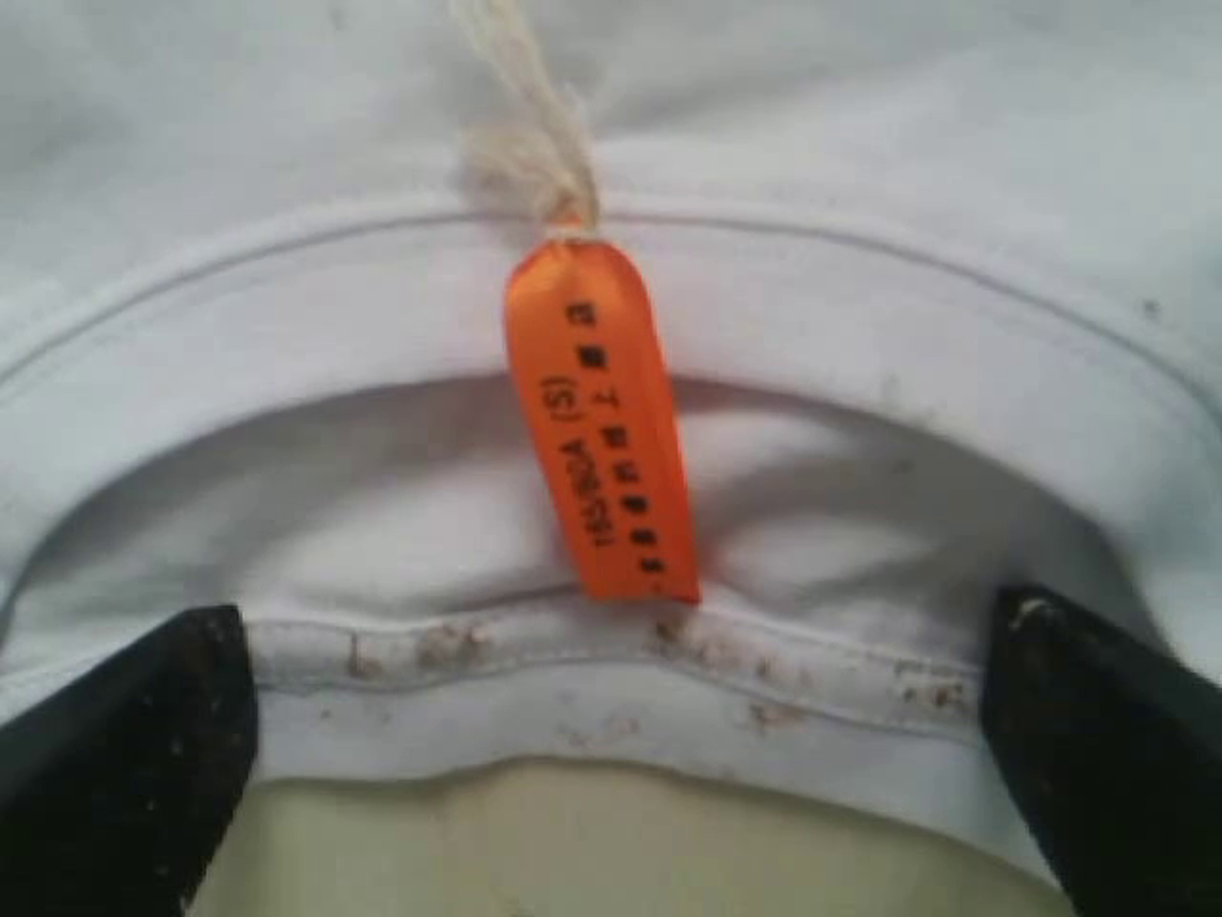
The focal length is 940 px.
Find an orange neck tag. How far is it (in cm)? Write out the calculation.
Position in the image: (587, 367)
Edges: (535, 443), (672, 410)
Size in the image = sqrt((672 - 535)**2 + (443 - 410)**2) = 141 px
Real size ~ 1.6 cm
Depth = focal length * real size / size in the image = 940 * 1.6 / 141 = 10.7 cm
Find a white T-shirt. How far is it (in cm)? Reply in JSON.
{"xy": [919, 228], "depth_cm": 10.0}
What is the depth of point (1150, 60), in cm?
9.8
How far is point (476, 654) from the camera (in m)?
0.123
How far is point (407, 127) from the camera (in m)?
0.103
